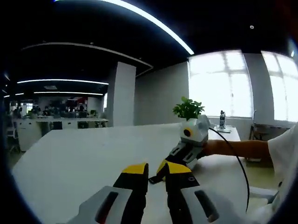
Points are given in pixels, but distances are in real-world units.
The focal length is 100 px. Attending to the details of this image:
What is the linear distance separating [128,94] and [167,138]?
2.73 m

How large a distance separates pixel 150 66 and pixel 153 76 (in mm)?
416

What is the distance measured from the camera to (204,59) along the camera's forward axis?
6.922 ft

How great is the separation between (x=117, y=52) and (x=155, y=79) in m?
1.63

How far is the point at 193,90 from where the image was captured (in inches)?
95.89

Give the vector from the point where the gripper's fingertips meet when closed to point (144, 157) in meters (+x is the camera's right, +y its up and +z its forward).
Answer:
(-0.028, -0.096, 0.214)

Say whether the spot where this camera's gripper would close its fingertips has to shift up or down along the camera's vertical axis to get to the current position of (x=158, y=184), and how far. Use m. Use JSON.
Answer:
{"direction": "down", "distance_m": 0.103}

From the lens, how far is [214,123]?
197.3cm

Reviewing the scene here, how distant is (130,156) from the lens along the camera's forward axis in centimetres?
34.0

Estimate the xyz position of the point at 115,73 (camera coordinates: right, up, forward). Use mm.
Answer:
(-1216, 1409, 2740)

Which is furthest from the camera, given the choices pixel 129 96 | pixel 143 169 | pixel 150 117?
pixel 150 117

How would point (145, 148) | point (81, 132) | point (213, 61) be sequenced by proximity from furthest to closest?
point (213, 61) > point (81, 132) > point (145, 148)

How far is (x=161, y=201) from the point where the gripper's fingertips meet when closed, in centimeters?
10.6

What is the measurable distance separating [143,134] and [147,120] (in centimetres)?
281.7

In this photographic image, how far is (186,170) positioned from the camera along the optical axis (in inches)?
3.24

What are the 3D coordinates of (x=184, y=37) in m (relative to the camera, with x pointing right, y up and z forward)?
(0.769, 1.949, 1.731)

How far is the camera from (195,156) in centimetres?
22.0

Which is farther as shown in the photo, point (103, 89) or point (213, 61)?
point (103, 89)

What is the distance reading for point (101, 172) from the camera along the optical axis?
0.674ft

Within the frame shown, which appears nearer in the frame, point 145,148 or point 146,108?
point 145,148

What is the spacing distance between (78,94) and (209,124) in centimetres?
598.8

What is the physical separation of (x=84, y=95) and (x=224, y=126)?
6001mm

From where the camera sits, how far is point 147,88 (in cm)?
359.0

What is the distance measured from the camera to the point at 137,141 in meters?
0.54

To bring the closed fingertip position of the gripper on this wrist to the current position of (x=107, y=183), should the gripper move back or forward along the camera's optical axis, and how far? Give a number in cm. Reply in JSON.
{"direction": "forward", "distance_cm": 4.4}

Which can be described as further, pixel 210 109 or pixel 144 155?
pixel 210 109

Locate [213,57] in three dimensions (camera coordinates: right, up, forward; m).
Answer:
(1.583, 1.593, 1.917)
